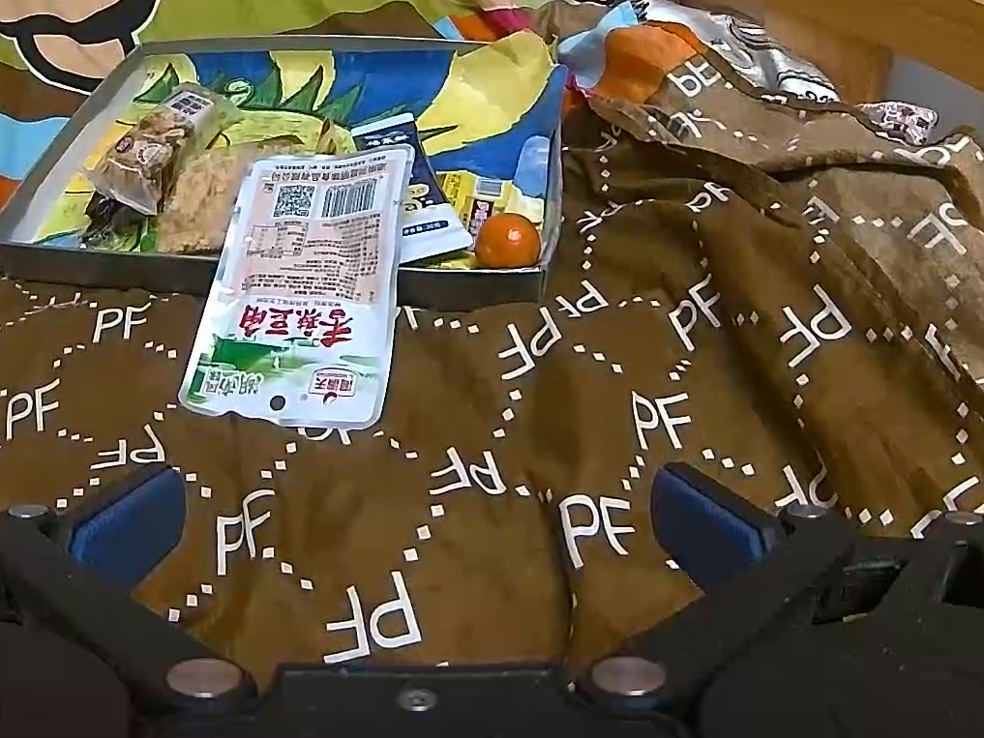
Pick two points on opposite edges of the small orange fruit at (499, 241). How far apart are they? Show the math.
Real span ~ 3.2 cm
Edge pixels: (476, 241), (540, 241)
Span in pixels = 540 - 476 = 64 px
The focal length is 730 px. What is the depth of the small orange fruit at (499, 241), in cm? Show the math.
Distance = focal length * real span / span in pixels = 730 * 3.2 / 64 = 36.5 cm
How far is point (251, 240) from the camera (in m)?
0.371
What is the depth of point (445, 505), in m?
0.246
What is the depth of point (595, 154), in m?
0.421
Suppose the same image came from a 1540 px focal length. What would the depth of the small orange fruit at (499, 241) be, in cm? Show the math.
Distance = focal length * real span / span in pixels = 1540 * 3.2 / 64 = 77.0 cm
